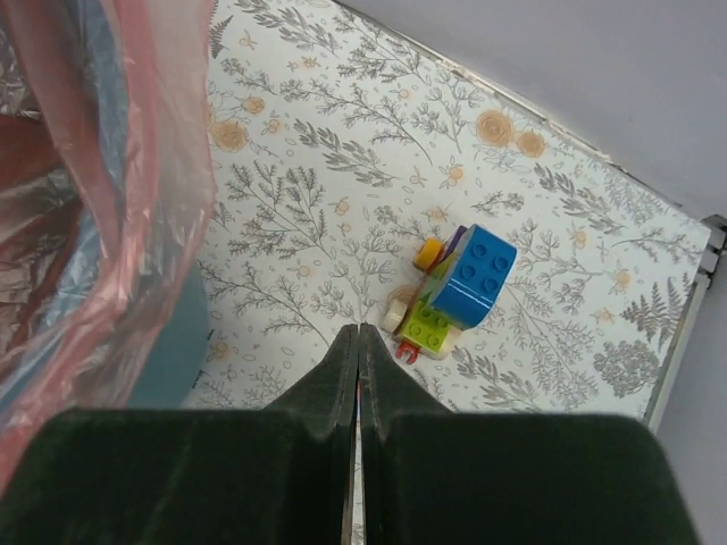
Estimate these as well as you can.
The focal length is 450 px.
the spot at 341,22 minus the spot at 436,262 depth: 0.066 m.
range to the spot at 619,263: 0.438 m.
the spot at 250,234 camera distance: 0.390 m.
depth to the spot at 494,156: 0.439 m.
